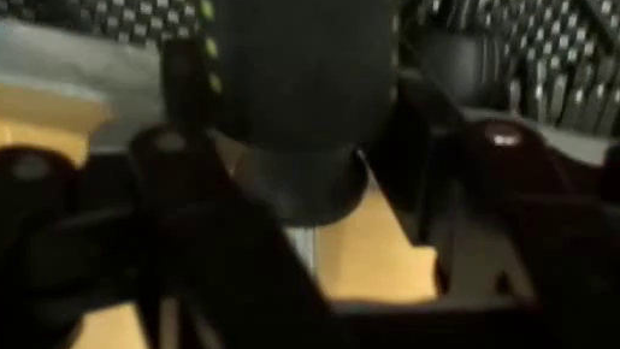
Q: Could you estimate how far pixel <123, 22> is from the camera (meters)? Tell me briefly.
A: Measured from the camera, pixel <123, 22> is 0.281 meters away.
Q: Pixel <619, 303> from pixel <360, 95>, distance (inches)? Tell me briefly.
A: Taking depth into account, pixel <619, 303> and pixel <360, 95> are 2.4 inches apart.
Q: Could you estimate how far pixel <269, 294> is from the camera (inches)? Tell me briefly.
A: The distance from the camera to pixel <269, 294> is 3.5 inches.
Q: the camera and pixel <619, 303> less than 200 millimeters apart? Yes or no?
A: yes
